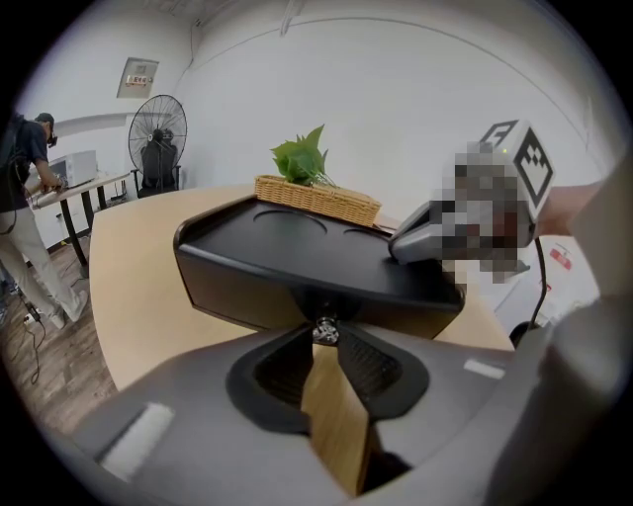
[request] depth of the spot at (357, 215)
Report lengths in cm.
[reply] 34.9 cm
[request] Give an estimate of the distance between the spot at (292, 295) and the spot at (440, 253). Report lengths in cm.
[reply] 13.3 cm
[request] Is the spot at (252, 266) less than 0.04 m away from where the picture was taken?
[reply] no
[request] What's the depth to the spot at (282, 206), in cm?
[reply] 20.3 cm
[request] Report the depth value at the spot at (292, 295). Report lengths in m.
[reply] 0.094 m
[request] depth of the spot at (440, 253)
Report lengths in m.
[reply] 0.114 m
